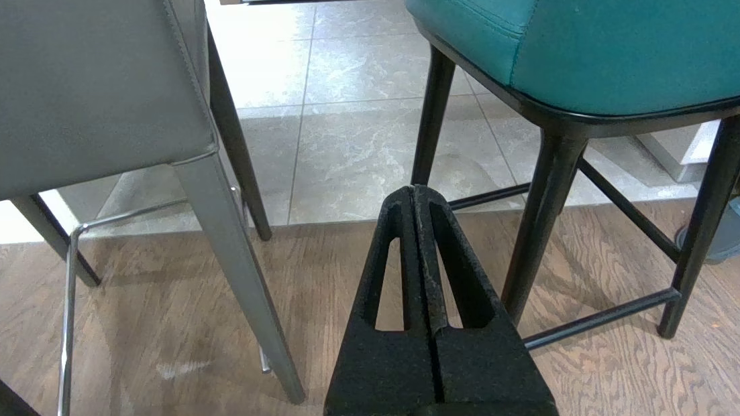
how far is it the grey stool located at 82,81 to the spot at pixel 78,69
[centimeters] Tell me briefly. Best guess: 0.9 centimeters.
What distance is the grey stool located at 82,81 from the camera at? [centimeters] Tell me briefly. About 32.1 centimeters.
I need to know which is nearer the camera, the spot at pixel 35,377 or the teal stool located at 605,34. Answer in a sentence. The teal stool located at 605,34 is closer.
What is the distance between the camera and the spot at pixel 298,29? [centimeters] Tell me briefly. Estimated at 199.2 centimeters.
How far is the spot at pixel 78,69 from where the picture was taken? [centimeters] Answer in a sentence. The spot at pixel 78,69 sits about 31.5 centimeters away.
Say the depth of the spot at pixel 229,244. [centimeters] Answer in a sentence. The camera is 46.9 centimeters from the spot at pixel 229,244.
